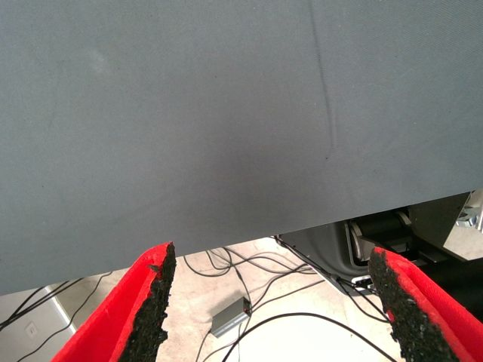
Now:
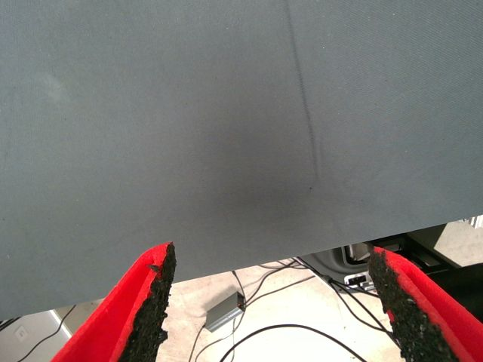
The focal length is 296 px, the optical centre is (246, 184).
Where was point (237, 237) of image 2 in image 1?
[257, 206]
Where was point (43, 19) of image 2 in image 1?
[93, 0]
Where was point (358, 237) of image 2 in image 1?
[370, 207]
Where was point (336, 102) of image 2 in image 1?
[351, 76]
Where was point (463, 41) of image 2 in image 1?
[465, 20]
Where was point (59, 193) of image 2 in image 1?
[95, 161]
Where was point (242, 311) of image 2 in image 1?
[248, 316]
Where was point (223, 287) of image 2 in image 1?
[229, 292]
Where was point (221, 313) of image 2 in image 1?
[227, 318]
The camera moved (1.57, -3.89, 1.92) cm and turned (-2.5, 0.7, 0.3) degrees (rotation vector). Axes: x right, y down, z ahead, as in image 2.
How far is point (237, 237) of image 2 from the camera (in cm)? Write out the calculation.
Same point in image 1: (257, 206)
Lens distortion: small
Corrected for the turn = (257, 206) rotated by (2.5, -0.7, -0.3) degrees = (253, 193)
Disparity in y = 193 - 237 = -44 px
Pixels from centre = 193 - 184 = 9 px
Depth = (focal length * move down - pixels from centre * move ahead) / disparity = (296 * (-3.89) - 9 * 1.92) / (-44) = (-1151.44 - 17.28) / (-44) = -1168.72 / (-44) = 26.6 cm
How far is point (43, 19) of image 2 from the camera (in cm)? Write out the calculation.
Same point in image 1: (93, 0)
Lens distortion: small
Corrected for the turn = (93, 0) rotated by (2.5, -0.7, -0.3) degrees = (83, -19)
Disparity in x = 83 - 43 = 40 px
Pixels from centre = 83 - 246 = -163 px
Depth = (focal length * move right - pixels from centre * move ahead) / disparity = (296 * 1.57 - (-163) * 1.92) / 40 = (464.72 - (-312.96)) / 40 = 777.68 / 40 = 19.4 cm
